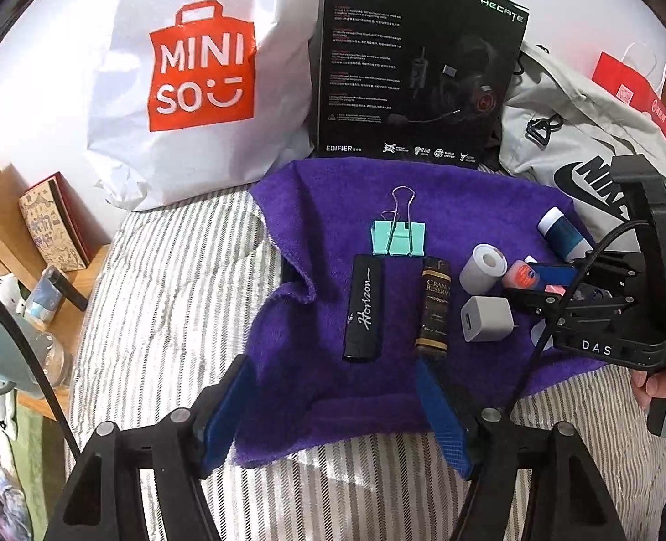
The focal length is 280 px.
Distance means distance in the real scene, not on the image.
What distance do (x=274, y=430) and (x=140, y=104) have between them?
0.809 ft

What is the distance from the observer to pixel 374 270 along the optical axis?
196mm

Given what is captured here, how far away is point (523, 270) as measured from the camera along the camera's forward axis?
0.191 metres

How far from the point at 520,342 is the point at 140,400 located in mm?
283

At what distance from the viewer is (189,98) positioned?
15.7 cm

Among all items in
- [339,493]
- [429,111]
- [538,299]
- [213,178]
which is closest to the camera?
[339,493]

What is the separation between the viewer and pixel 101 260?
43.4cm

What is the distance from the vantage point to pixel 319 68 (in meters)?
0.215

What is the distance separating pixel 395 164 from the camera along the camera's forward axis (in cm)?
24.2

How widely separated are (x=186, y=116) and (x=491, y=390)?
29.4 cm

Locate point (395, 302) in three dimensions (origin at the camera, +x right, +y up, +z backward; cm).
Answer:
(4.4, -2.2, -19.2)

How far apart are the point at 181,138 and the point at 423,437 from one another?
0.907 ft

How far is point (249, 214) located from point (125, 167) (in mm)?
137

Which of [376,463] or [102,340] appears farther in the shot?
[102,340]

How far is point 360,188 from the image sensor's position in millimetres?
243

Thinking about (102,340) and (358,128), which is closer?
(102,340)

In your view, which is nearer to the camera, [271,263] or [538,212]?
[271,263]

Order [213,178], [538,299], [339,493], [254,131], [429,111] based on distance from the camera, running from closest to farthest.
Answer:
[339,493] → [538,299] → [254,131] → [213,178] → [429,111]

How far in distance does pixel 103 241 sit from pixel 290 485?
610 mm

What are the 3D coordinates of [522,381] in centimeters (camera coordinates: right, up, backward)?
(13.7, -7.8, -15.6)

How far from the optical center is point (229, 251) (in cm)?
22.3

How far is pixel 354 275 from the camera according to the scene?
0.193 metres

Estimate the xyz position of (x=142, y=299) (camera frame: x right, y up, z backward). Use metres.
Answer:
(-0.158, -0.021, -0.192)
